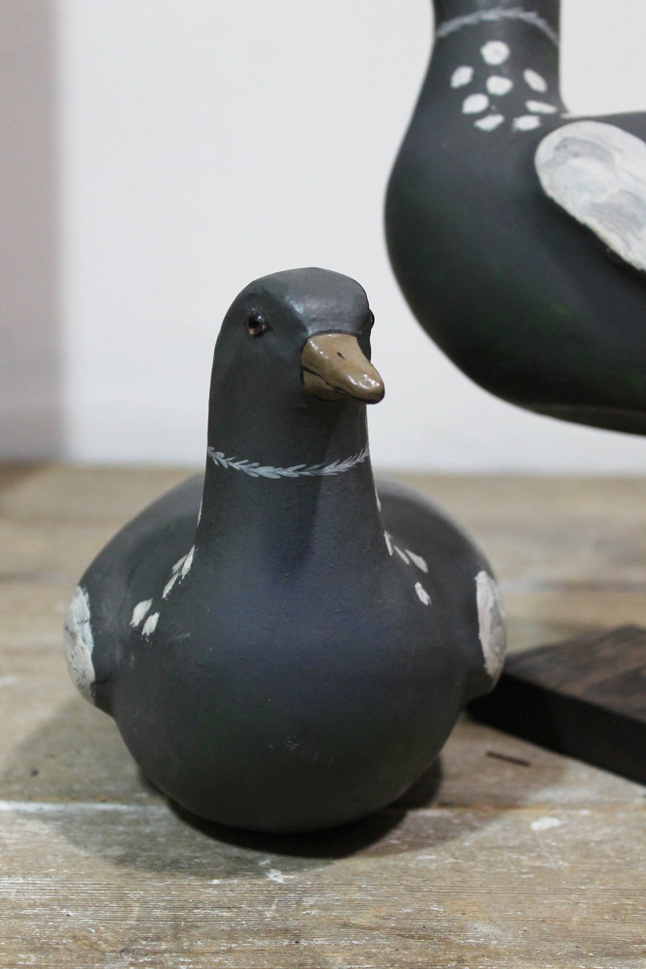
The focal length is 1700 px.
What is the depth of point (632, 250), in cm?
58.8
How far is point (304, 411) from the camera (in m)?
0.533
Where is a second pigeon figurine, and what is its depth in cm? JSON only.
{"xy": [286, 590], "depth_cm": 54.1}
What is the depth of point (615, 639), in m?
0.748
